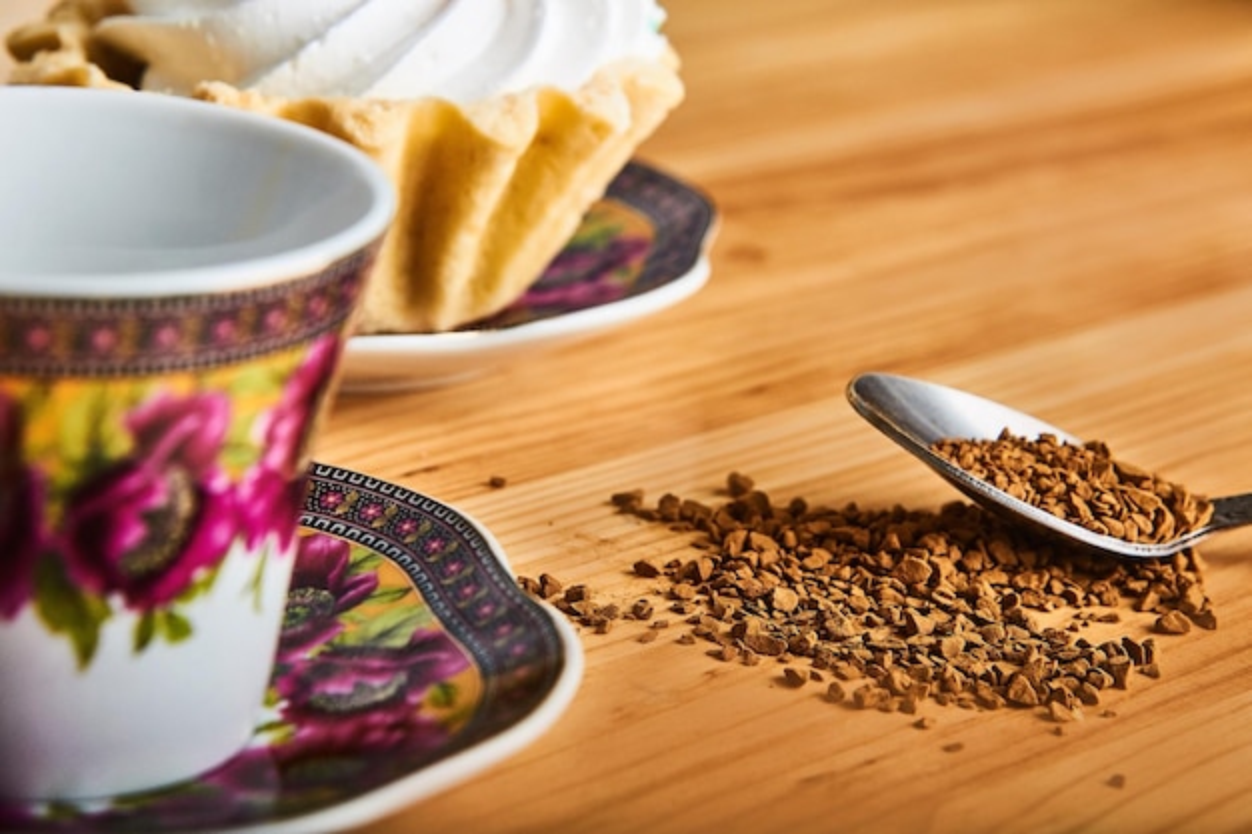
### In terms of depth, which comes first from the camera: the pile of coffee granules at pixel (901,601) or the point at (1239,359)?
The pile of coffee granules at pixel (901,601).

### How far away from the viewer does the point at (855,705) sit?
33.4 cm.

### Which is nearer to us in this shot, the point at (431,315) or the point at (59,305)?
The point at (59,305).

